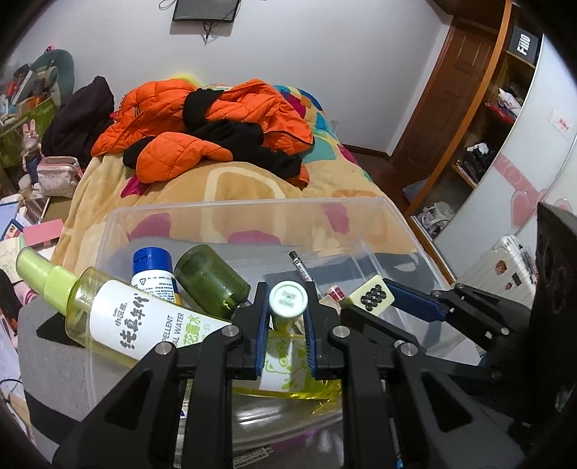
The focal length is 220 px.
- The spot at pixel column 123, row 164 or the spot at pixel column 242, row 100: which one is nearer the camera?
- The spot at pixel column 123, row 164.
- In this picture, how far from the camera is the spot at pixel column 277, row 131?
- 574 millimeters.
- How far is the spot at pixel column 242, row 100 away from the spot at pixel column 362, row 280?
- 609 millimeters.
- What's the z-distance of the spot at pixel column 392, row 144 from the camera?
- 2175 millimeters.
- checking depth order, the spot at pixel column 472, row 170 or the spot at pixel column 362, row 280 nearer the camera?
- The spot at pixel column 362, row 280.
- How far away does the spot at pixel column 241, row 387 sit from the point where this was shot?
- 92 millimeters.
- What's the length of the vector from the spot at pixel column 241, row 387 to the spot at pixel column 123, row 164?
- 571 millimeters.
